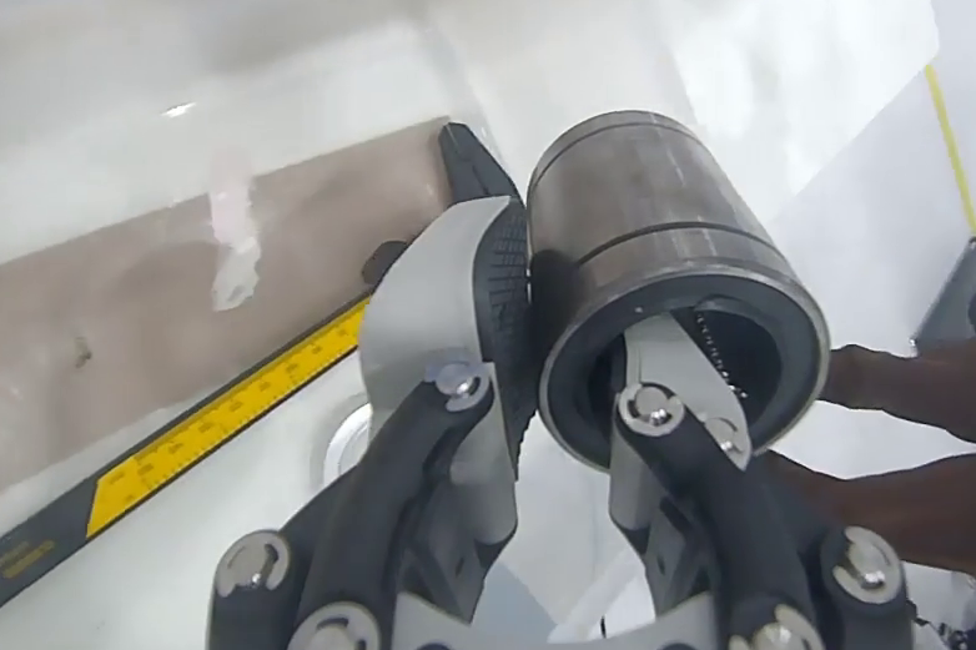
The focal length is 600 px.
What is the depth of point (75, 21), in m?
0.107
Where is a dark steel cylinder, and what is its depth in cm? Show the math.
Position in the image: (642, 226)
Opposite edges: (532, 296), (793, 275)
Apparent size = sqrt((793 - 532)**2 + (296 - 275)**2) = 262 px
True size ~ 5.0 cm
Distance = focal length * true size / apparent size = 600 * 5.0 / 262 = 11.5 cm
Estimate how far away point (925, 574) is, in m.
2.028
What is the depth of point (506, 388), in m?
0.107
